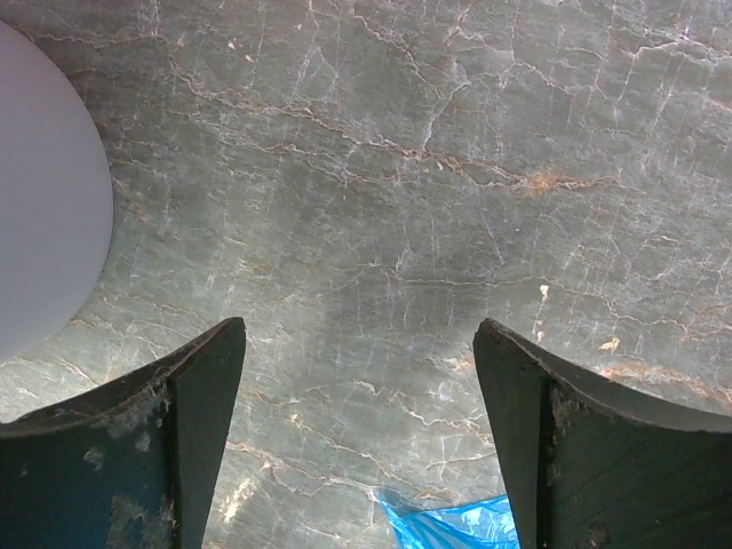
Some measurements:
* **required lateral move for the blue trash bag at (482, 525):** right
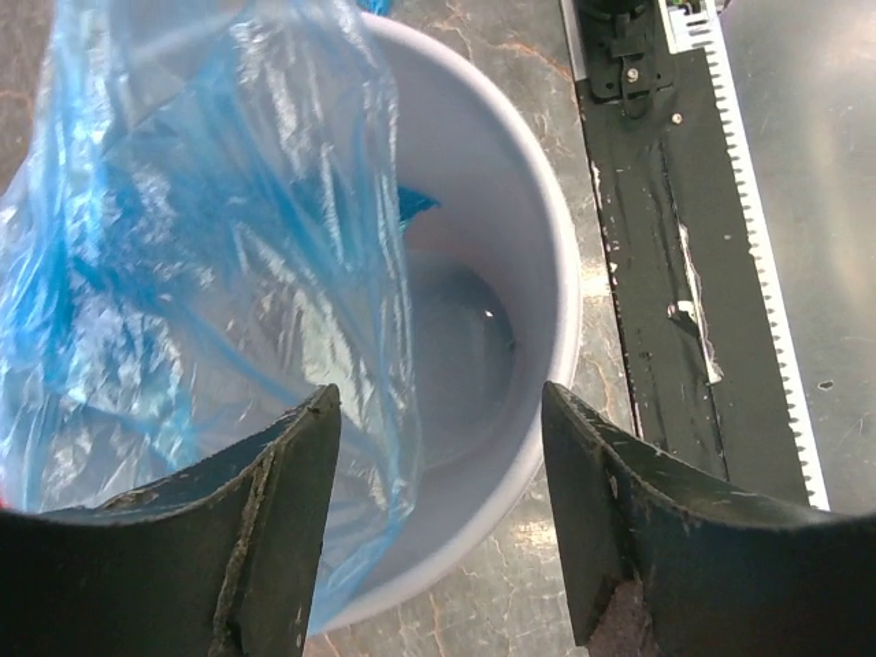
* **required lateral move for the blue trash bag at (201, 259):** left
